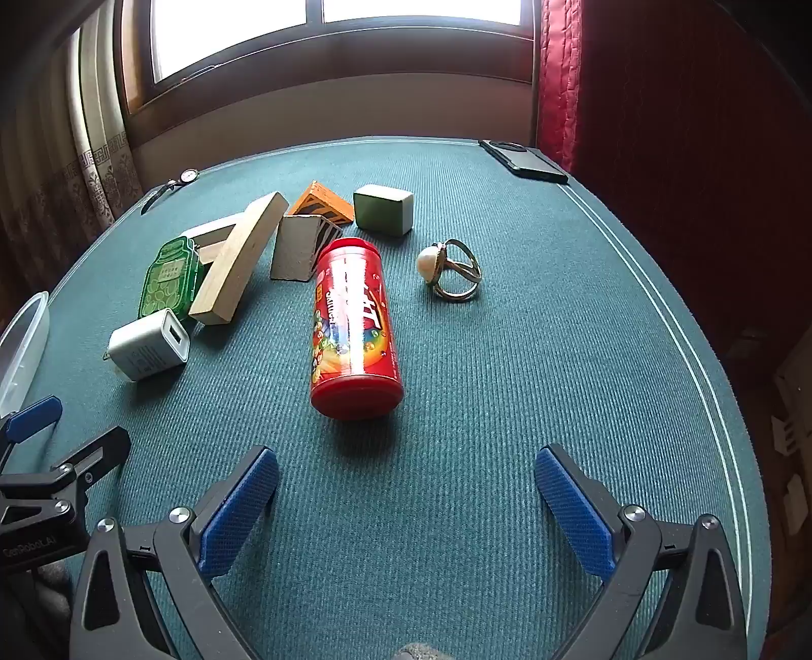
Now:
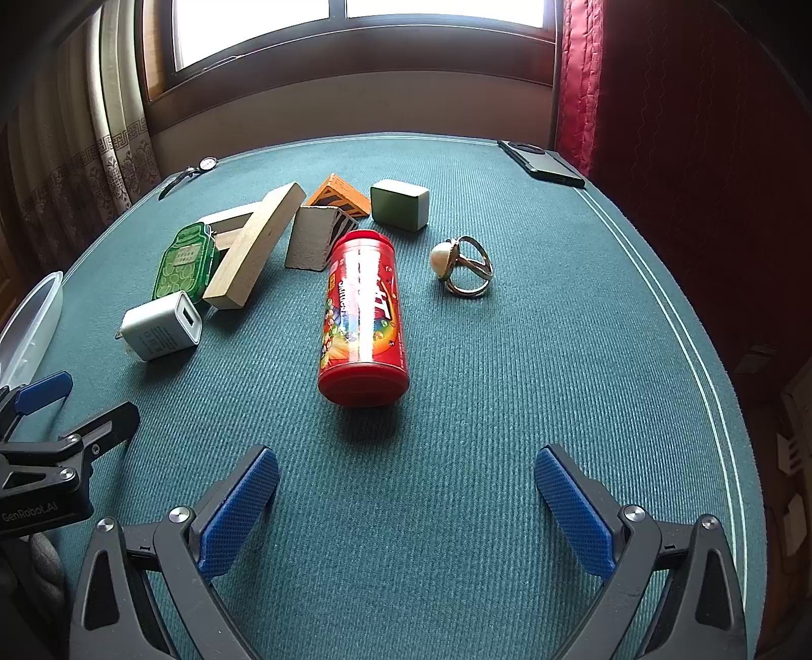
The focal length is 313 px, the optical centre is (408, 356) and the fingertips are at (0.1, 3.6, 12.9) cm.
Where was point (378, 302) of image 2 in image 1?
[367, 311]
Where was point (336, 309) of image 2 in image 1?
[324, 321]
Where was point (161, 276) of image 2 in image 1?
[146, 293]
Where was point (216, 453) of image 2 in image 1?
[212, 473]
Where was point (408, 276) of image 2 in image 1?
[395, 283]
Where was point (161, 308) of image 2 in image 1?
[148, 327]
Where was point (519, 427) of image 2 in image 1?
[517, 430]
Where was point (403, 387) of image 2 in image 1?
[397, 397]
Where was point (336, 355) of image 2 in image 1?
[328, 369]
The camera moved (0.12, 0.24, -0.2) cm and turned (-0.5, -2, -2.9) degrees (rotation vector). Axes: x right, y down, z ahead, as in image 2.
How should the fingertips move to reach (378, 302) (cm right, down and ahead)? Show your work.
In image 1: (367, 311)
Lens distortion: small
Without the rotation = (367, 311) rotated by (0.5, 2, 2.9) degrees = (380, 307)
Parallax in y = 307 - 302 = 5 px, too small to triangulate
Depth ≈ 12.7 cm
Right of the camera = (x - centre x) × depth / focal length = (378 - 408) × 12.7 / 313 = -1.2 cm
Down from the camera = (y - centre y) × depth / focal length = (302 - 356) × 12.7 / 313 = -2.2 cm
Offset = (right, down, depth) - fingertips = (-1.2, -2.2, 12.7) - (0.1, 3.6, 12.9) = (-1.3, -5.8, -0.2) cm
Between the fingers? no
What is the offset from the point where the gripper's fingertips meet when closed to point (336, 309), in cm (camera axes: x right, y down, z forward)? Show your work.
In image 1: (324, 321)
Lens distortion: small
Without the rotation = (324, 321) rotated by (0.5, 2, 2.9) degrees = (337, 315)
Parallax in y = 315 - 309 = 6 px, too small to triangulate
Depth ≈ 12.5 cm
Right of the camera = (x - centre x) × depth / focal length = (336 - 408) × 12.5 / 313 = -2.9 cm
Down from the camera = (y - centre y) × depth / focal length = (309 - 356) × 12.5 / 313 = -1.9 cm
Offset = (right, down, depth) - fingertips = (-2.9, -1.9, 12.5) - (0.1, 3.6, 12.9) = (-3.0, -5.5, -0.4) cm
Between the fingers? no
